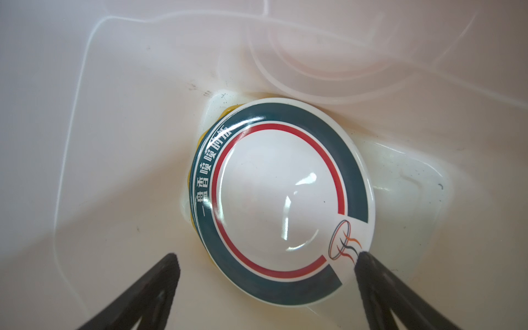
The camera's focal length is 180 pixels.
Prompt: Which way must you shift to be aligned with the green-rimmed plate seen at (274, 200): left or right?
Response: Right.

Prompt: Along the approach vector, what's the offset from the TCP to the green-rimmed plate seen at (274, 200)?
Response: Approximately 9.1 cm.

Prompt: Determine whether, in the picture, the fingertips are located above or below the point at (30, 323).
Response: Above.

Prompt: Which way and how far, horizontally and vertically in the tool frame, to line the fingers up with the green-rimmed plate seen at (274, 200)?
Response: Right by 1.0 cm and down by 3.6 cm.

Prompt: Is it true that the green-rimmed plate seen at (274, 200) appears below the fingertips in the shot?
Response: No.

